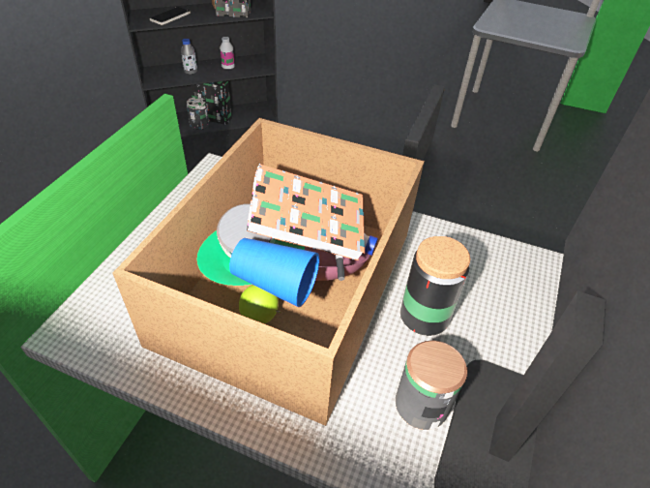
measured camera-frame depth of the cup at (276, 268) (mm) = 626
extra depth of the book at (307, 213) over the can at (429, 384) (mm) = 142
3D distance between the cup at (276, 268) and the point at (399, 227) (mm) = 240
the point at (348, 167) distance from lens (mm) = 870
